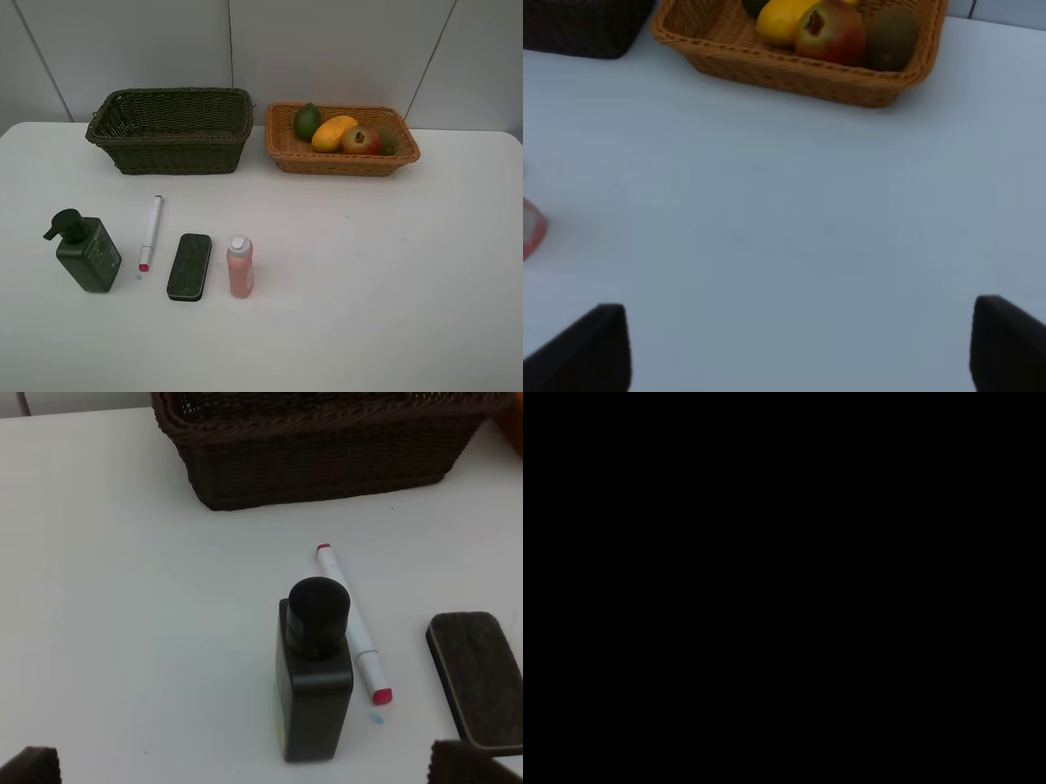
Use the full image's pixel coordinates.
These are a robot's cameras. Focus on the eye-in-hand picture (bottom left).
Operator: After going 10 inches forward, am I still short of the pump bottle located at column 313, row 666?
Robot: nope
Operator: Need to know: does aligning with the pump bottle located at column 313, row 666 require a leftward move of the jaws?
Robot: nope
